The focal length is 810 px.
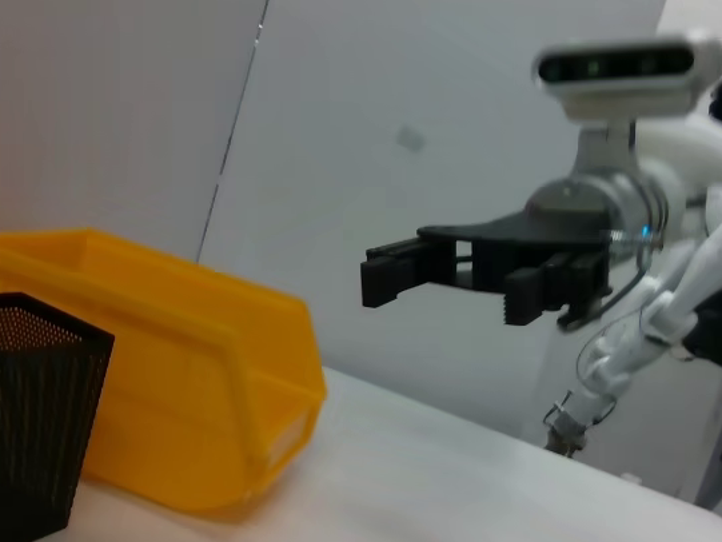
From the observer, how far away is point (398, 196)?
2.888 ft

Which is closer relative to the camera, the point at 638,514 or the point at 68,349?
the point at 68,349

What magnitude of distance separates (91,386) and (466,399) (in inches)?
21.39

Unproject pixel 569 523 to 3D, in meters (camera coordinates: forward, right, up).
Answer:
(0.653, 0.163, -0.198)

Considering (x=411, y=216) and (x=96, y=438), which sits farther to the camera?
(x=411, y=216)

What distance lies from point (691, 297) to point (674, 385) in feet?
1.927

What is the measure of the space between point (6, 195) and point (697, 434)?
2.228 meters

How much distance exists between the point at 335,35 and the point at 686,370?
6.089 feet

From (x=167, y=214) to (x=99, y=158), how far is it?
0.156 meters

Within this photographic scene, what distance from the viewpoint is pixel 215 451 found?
466mm

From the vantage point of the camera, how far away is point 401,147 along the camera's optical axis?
874 mm

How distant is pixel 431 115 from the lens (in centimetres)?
86.4

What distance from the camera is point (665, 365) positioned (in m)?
2.386

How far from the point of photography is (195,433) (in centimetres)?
46.8

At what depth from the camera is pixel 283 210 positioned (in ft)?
2.978

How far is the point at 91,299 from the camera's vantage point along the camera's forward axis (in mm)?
468

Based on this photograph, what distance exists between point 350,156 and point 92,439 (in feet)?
1.583

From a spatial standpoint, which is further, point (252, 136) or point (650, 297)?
point (650, 297)

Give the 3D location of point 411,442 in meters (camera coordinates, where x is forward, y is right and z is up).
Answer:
(0.724, 0.045, -0.151)

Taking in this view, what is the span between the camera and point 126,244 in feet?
1.978

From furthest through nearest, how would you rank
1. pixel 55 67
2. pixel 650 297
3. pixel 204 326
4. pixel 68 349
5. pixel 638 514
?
1. pixel 650 297
2. pixel 638 514
3. pixel 55 67
4. pixel 204 326
5. pixel 68 349

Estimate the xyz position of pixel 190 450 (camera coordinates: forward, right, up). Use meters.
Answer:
(0.471, -0.099, -0.104)

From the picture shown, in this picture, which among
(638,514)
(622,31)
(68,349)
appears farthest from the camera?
(622,31)
